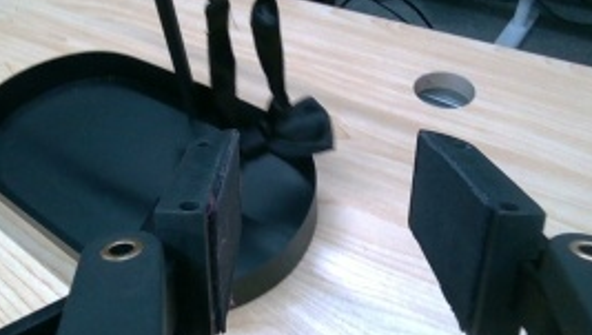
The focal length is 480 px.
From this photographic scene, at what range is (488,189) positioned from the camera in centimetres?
7.9

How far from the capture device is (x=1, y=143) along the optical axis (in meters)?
0.386

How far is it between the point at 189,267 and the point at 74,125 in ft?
1.201

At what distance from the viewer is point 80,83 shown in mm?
435

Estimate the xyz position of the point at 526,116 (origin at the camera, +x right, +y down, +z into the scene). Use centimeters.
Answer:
(17.8, -4.0, 37.4)

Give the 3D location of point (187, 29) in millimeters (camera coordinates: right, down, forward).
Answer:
(-113, -143, 496)

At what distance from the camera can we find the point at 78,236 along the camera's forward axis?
317mm

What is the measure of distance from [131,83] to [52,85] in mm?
73

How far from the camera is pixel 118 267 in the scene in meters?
0.066

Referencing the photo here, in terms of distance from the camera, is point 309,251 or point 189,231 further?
point 309,251

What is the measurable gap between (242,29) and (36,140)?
8.71 inches

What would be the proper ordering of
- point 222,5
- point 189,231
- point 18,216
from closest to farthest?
1. point 189,231
2. point 222,5
3. point 18,216

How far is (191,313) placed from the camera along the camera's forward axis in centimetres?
7.7

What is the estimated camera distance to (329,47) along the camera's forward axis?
0.456 m

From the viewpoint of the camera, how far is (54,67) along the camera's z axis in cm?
41.9

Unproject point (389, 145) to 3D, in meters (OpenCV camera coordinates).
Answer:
(0.069, -0.017, 0.361)

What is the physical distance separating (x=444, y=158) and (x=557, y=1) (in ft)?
6.514

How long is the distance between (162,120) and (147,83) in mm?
48

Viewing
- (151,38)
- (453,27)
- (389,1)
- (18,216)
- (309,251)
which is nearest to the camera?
(309,251)

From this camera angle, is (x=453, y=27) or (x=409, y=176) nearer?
(x=409, y=176)

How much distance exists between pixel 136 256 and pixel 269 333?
212 millimetres

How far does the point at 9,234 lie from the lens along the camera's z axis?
0.324 m

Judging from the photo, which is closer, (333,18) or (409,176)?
(409,176)
